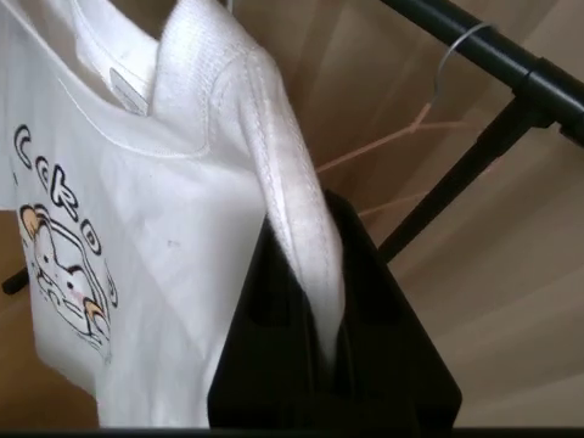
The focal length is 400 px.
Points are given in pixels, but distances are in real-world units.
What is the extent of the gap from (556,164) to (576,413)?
0.484m

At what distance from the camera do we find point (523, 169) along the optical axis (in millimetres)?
511

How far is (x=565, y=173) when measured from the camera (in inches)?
18.91

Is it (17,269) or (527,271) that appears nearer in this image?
(527,271)

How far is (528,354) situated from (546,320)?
9.7 centimetres

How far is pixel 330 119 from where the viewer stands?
0.644 m

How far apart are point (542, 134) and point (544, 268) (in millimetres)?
207

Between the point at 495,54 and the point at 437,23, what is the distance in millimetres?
43

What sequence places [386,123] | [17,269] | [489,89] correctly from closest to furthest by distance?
[489,89]
[386,123]
[17,269]

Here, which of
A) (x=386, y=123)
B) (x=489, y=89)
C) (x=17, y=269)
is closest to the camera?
(x=489, y=89)

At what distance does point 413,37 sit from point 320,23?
5.26 inches

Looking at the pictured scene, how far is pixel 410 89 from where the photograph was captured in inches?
21.09

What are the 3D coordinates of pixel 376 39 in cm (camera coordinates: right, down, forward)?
(11.2, -23.8, 52.1)

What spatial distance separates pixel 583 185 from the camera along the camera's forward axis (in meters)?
0.474

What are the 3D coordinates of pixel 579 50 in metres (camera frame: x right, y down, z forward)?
(0.289, -0.169, 0.399)

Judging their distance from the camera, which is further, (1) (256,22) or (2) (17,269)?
(2) (17,269)

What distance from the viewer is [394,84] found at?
1.785ft

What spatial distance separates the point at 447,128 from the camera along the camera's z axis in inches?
20.96

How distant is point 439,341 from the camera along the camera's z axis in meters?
0.801

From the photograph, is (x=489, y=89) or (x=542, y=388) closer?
(x=489, y=89)

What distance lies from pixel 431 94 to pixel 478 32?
0.915ft

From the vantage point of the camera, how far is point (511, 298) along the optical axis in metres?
0.638

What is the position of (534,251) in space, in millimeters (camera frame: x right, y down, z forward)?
(344, 46, 563)
